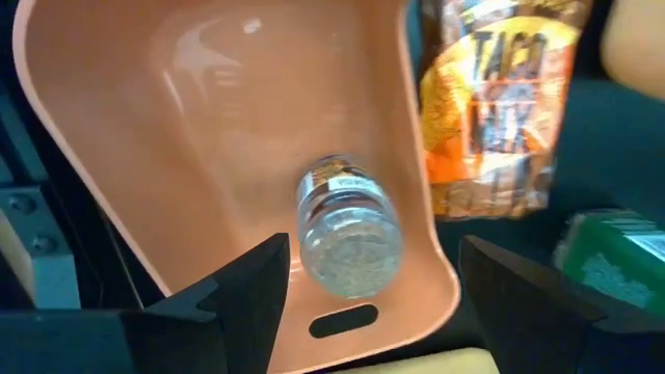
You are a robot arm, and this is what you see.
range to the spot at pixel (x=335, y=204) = 5.1 in
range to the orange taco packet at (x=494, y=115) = 6.0 in
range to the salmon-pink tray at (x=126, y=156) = 4.9 in
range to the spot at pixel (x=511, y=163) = 6.2 in
